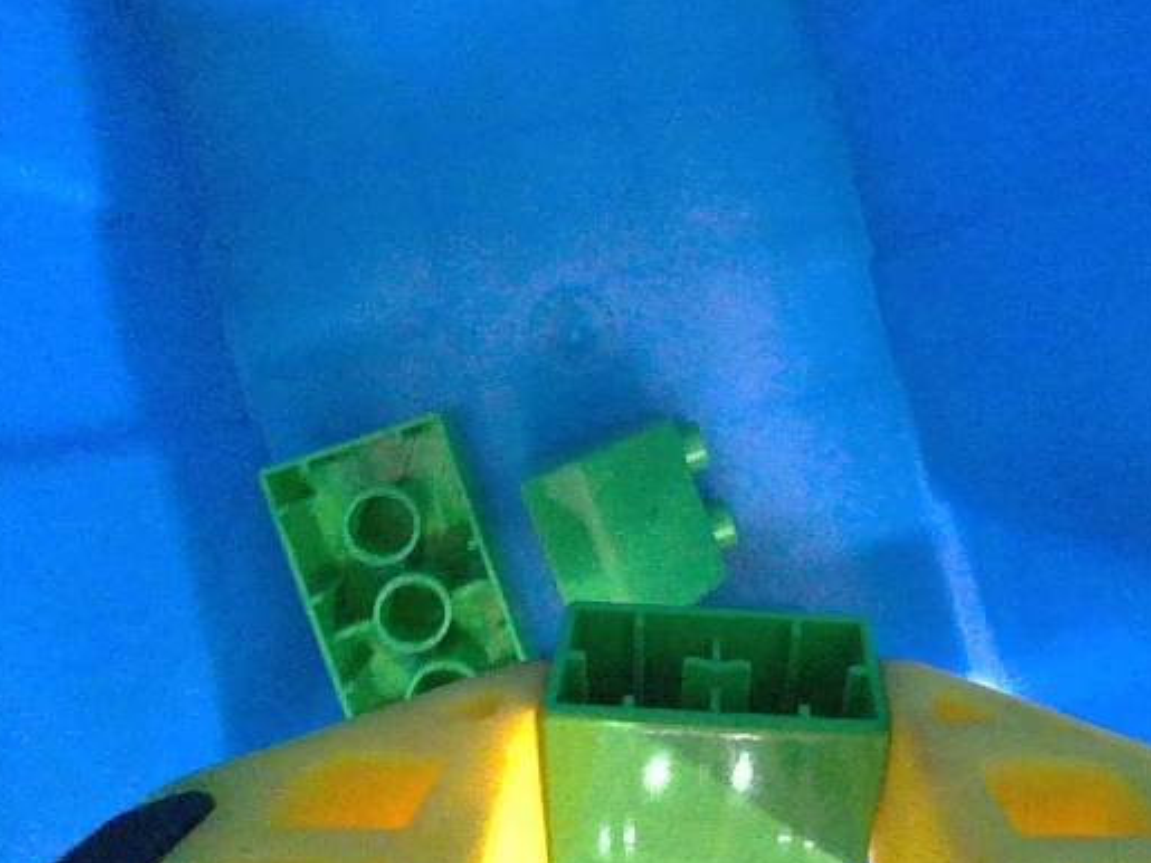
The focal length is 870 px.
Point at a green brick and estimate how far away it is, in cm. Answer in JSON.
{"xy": [622, 519], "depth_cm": 15.2}
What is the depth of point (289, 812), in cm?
6.2
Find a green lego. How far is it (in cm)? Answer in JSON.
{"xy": [374, 515], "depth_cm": 15.7}
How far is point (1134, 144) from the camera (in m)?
0.101
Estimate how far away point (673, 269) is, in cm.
17.7
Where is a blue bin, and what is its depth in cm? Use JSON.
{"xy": [975, 184], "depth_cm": 13.7}
